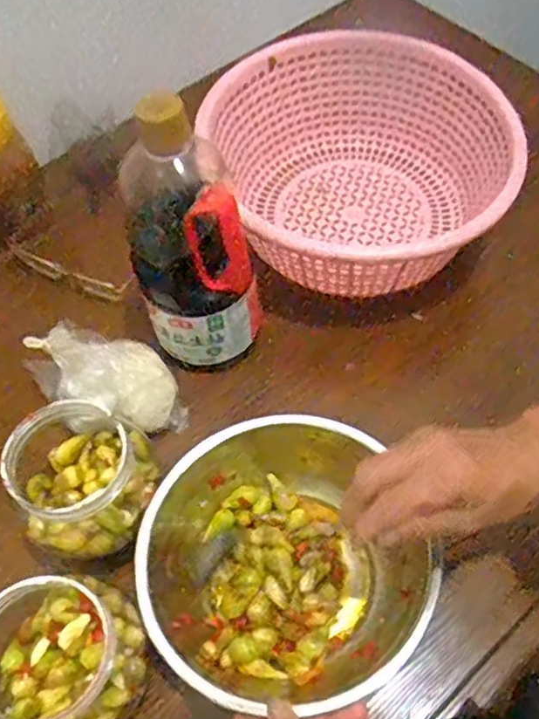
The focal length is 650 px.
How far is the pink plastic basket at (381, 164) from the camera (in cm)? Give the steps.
Edge pixels: (198, 138), (527, 138)
Physical size ≈ 34.5 cm
Size in the image = 527 - 198 = 329 px
Distance from the camera = focal length × physical size / size in the image = 650 × 34.5 / 329 = 68.2 cm
